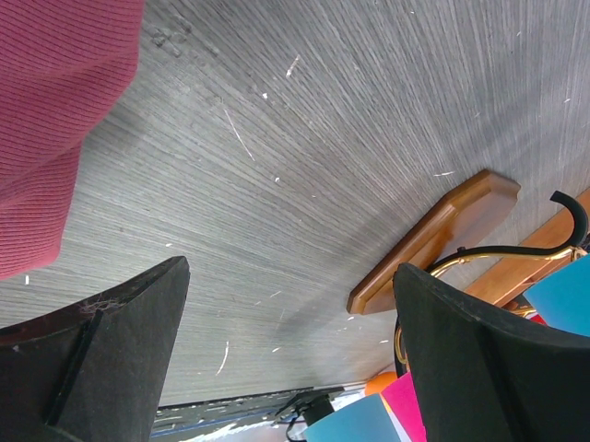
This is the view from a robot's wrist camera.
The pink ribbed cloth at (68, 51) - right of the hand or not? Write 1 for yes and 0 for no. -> 0
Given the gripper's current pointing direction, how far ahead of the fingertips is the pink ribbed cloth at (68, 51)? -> 1.3 centimeters
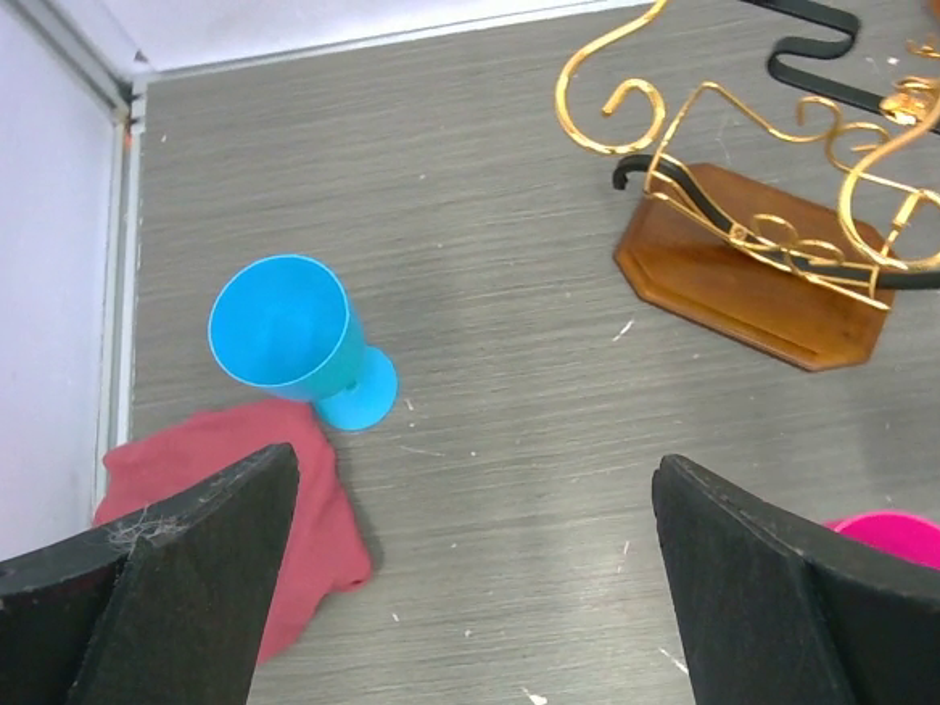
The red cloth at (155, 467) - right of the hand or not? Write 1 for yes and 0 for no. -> 0
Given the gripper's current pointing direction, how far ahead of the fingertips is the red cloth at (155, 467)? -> 18.9 centimeters
